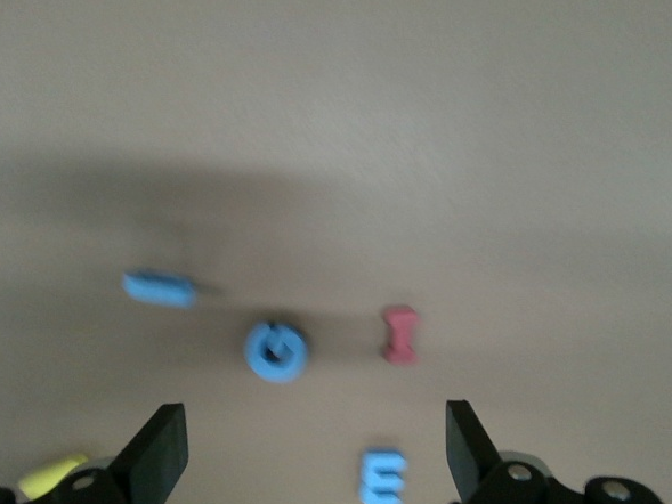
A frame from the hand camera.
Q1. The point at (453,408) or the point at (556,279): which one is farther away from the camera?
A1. the point at (556,279)

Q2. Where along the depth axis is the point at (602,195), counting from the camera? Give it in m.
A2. roughly 0.255 meters

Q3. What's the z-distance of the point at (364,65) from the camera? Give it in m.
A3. roughly 0.226 meters

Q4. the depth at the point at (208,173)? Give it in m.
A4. roughly 0.228 meters

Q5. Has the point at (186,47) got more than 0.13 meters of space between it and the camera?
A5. yes

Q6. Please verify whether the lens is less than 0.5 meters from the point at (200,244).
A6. yes

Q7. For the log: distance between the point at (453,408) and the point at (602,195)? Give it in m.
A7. roughly 0.185 meters

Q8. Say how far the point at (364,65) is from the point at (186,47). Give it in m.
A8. roughly 0.089 meters

